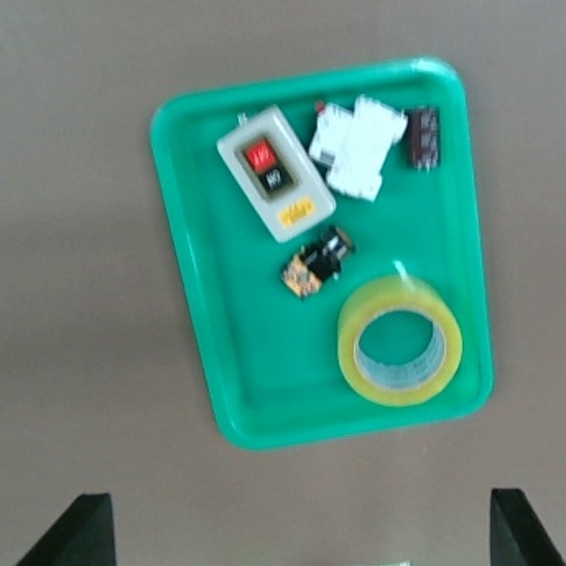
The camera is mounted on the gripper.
The red button lies roughly 15 inches from the fingertips.
From the hand's current position, the tape is to the right.
The forward offset of the tape from the gripper's fingertips along the gripper's pointing direction is 16 inches.
